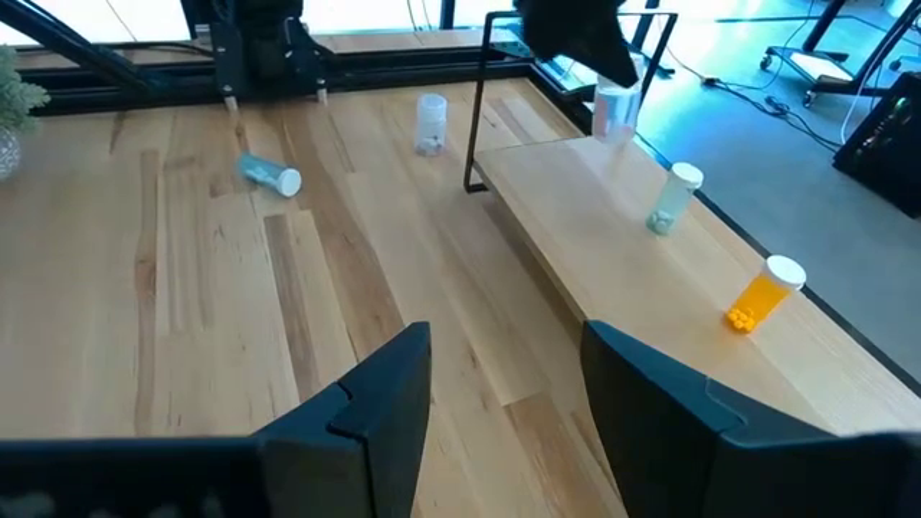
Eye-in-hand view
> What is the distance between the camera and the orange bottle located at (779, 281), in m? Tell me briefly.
The orange bottle located at (779, 281) is at a depth of 0.310 meters.
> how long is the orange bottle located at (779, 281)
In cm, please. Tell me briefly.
The estimated length of the orange bottle located at (779, 281) is 6.7 centimeters.
